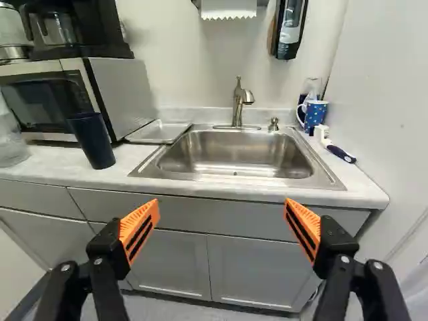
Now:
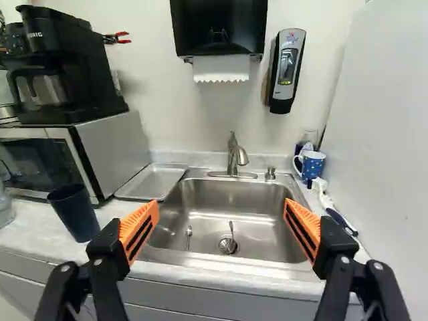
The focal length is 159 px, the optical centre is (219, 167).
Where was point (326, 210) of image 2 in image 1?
[326, 148]
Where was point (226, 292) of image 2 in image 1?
[236, 202]
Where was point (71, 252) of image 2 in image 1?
[90, 175]
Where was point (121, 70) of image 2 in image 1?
[128, 19]
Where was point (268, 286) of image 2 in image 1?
[274, 193]
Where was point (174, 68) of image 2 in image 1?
[181, 15]
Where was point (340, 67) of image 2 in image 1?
[345, 13]
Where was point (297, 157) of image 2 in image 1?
[300, 106]
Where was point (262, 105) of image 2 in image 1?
[268, 54]
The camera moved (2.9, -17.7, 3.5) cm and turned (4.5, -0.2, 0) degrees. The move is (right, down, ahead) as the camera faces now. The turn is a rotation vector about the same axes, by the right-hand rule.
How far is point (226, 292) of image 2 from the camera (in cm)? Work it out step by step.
Match in image 1: (236, 202)
Lens distortion: small
With the camera's turn undone = (236, 202) rotated by (-4.5, 0.2, 0) degrees = (237, 215)
Disparity in y = 215 − 292 = -77 px
Pixels from centre = 215 − 167 = 48 px
Depth = (focal length × move down − pixels from centre × move ahead) / disparity = (159 × (-17.7) − 48 × 3.5) / (-77) = (-2814.3 − 168) / (-77) = -2982.3 / (-77) = 38.7 cm
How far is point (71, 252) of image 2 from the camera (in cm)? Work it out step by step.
Match in image 1: (90, 175)
Lens distortion: small
With the camera's turn undone = (90, 175) rotated by (-4.5, 0.2, 0) degrees = (90, 188)
Disparity in y = 188 − 252 = -64 px
Pixels from centre = 188 − 167 = 21 px
Depth = (focal length × move down − pixels from centre × move ahead) / disparity = (159 × (-17.7) − 21 × 3.5) / (-64) = (-2814.3 − 73.5) / (-64) = -2887.8 / (-64) = 45.1 cm
